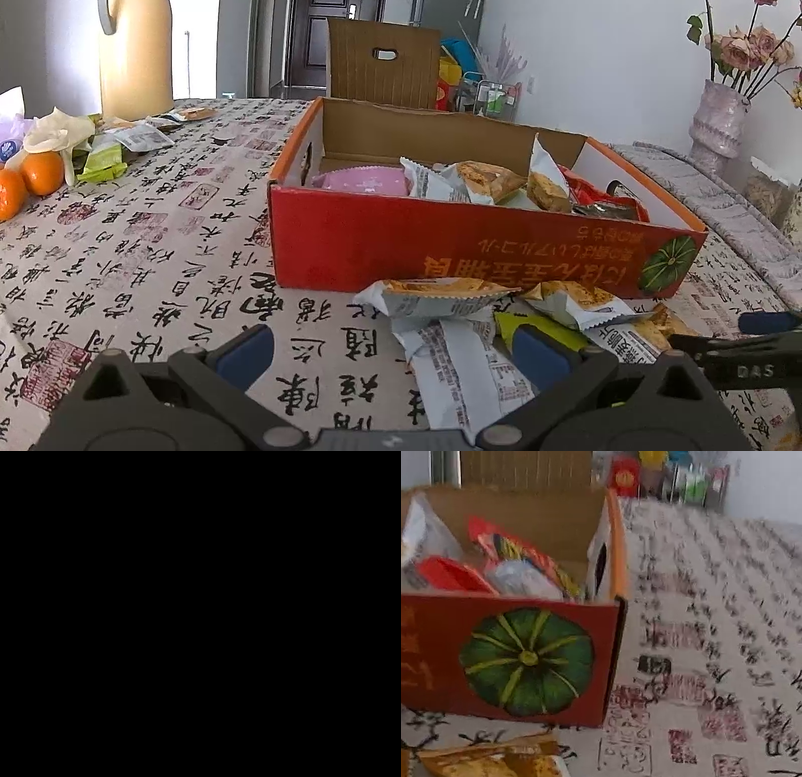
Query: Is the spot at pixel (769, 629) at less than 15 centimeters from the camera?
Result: Nope
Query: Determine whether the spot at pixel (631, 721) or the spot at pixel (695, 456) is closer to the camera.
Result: The spot at pixel (631, 721)
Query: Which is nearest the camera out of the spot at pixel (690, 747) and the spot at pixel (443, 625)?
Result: The spot at pixel (443, 625)
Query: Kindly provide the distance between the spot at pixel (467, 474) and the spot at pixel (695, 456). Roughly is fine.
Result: 174 centimeters
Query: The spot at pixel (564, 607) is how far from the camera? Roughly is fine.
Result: 17 centimeters
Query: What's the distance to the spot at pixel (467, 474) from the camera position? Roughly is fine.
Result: 109 centimeters
